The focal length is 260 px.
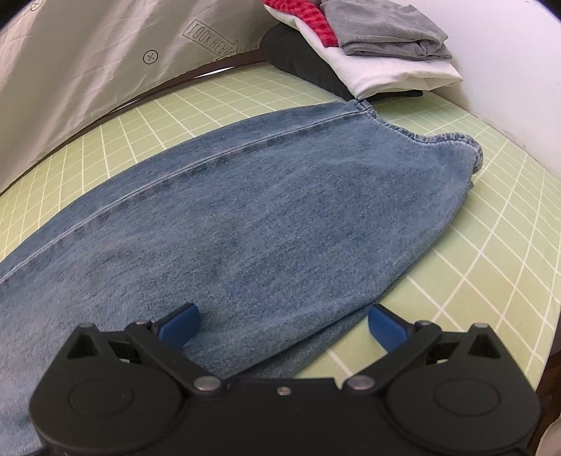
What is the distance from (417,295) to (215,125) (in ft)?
0.896

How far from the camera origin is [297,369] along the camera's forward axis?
0.117 metres

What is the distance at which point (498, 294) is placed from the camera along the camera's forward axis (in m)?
0.138

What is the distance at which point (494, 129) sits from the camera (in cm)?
31.1

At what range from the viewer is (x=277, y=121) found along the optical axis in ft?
0.778

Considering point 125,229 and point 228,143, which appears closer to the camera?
point 125,229

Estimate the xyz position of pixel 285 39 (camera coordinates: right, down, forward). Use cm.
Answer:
(-0.1, -33.4, 32.5)

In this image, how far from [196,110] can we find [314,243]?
0.277 metres

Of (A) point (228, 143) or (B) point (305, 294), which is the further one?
(A) point (228, 143)

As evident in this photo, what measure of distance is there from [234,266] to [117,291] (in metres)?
0.079

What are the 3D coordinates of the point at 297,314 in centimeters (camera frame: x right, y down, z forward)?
(0.6, 3.5, 13.1)

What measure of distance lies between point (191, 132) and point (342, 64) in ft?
0.650

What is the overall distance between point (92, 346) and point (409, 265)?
0.170 meters

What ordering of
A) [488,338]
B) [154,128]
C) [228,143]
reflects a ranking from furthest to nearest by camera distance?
[154,128] > [228,143] > [488,338]

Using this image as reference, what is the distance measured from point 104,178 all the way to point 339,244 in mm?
257

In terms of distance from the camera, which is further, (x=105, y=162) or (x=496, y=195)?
(x=105, y=162)

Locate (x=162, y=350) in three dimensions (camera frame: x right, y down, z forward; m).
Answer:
(-0.036, 0.030, 0.065)

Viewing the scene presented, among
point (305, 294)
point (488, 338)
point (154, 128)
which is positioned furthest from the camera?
point (154, 128)

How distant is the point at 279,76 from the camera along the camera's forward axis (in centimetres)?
38.1

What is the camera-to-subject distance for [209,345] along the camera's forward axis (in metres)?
0.111

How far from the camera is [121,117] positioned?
330mm

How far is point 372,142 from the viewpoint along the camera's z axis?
23.2cm

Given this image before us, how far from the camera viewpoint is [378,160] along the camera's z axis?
208mm
